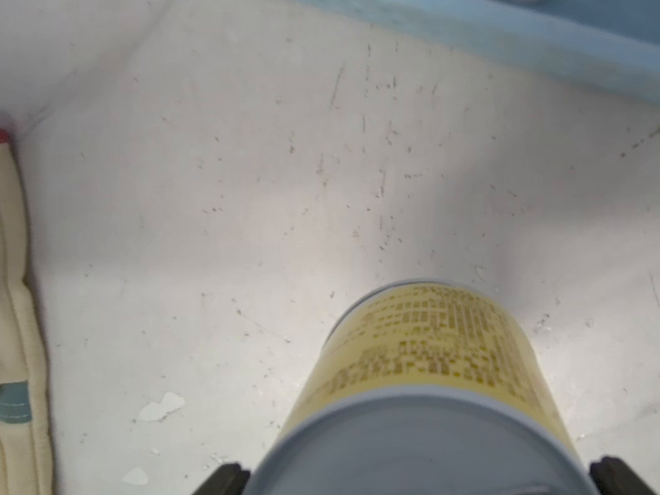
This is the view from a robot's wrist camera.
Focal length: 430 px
Depth estimate for the point at (209, 142), please. I need it in mm.
About 221 mm
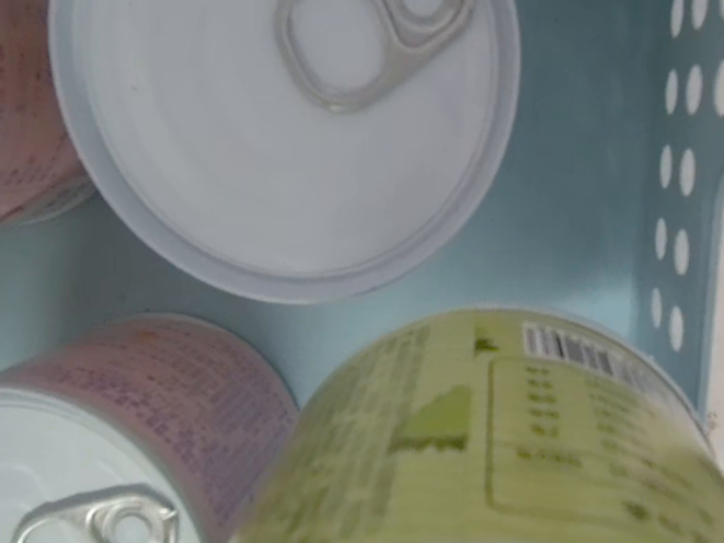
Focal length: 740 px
Depth estimate for the point at (148, 72), please. I need it in mm.
About 132 mm
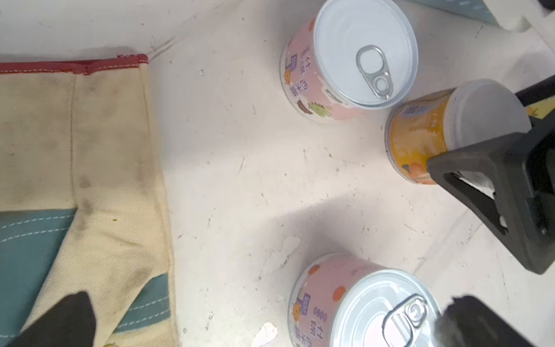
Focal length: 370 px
Depth estimate for the point at (121, 80), please. I need it in mm.
About 215 mm
